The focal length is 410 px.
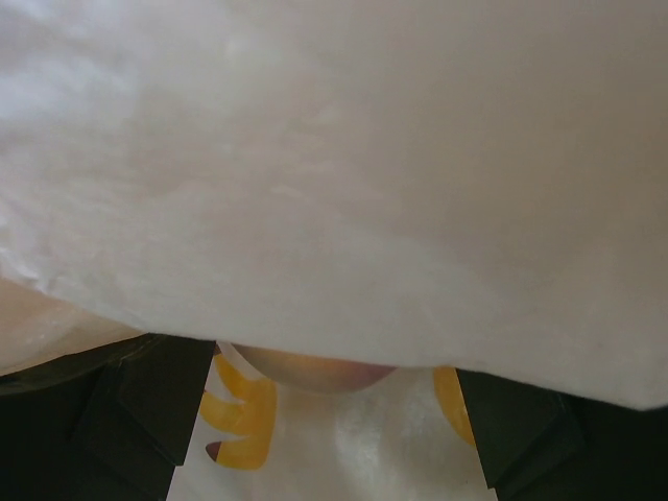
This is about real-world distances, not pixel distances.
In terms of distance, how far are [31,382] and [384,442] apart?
0.125 metres

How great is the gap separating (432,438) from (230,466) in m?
0.098

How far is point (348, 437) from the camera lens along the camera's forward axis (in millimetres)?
166

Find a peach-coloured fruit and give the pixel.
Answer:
[313,371]

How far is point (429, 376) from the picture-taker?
6.07 inches

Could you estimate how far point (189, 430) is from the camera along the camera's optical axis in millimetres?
124

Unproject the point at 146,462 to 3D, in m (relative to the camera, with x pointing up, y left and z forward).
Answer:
(-0.051, 0.044, 0.097)

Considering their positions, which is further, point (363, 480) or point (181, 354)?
point (363, 480)

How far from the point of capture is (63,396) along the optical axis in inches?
2.70

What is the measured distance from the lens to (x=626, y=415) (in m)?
0.058

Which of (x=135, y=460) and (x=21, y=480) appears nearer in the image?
(x=21, y=480)

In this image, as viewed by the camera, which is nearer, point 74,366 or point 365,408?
point 74,366

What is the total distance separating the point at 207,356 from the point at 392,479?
0.278ft

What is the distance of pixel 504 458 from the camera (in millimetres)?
99

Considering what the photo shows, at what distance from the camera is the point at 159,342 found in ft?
0.342

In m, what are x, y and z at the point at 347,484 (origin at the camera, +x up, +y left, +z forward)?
(-0.094, -0.006, 0.163)

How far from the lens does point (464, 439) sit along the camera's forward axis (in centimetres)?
14.5

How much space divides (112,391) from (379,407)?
106mm
